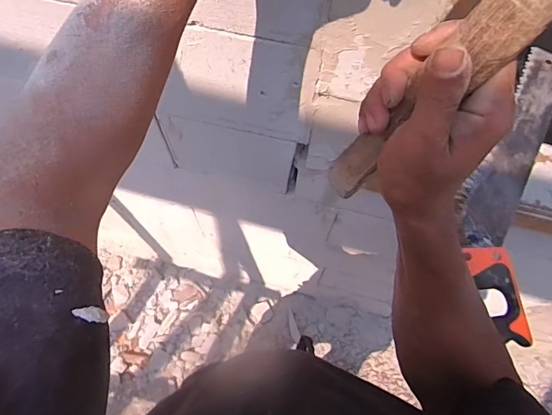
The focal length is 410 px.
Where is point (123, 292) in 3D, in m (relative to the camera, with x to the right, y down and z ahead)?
(-0.547, 0.295, 1.511)

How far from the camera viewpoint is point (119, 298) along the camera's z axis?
4.934 ft

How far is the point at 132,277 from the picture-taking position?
5.047ft

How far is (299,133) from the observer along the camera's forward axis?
0.58 m

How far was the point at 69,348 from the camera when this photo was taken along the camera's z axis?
0.751 feet

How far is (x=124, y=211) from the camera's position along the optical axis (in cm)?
116.7

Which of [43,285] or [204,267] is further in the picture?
[204,267]

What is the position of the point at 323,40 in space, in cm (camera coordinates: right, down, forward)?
(4.9, -17.5, 41.7)

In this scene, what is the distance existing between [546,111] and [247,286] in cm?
107.5

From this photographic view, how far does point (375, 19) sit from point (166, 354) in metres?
1.32

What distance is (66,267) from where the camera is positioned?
9.50 inches

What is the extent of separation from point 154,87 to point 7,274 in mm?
138

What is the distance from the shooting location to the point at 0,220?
0.24 m

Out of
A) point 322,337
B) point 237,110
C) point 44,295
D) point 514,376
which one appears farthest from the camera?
point 322,337

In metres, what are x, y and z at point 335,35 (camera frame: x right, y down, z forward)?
(0.060, -0.176, 0.405)

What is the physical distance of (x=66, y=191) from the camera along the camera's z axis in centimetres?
26.0

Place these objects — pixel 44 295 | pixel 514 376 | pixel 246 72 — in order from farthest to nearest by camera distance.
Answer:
pixel 246 72
pixel 514 376
pixel 44 295

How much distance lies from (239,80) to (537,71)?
514 millimetres

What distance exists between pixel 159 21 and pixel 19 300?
175 mm

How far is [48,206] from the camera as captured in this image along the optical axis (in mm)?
254

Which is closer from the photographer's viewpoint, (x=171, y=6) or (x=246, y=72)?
(x=171, y=6)

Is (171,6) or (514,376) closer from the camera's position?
(171,6)

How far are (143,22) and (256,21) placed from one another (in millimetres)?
204
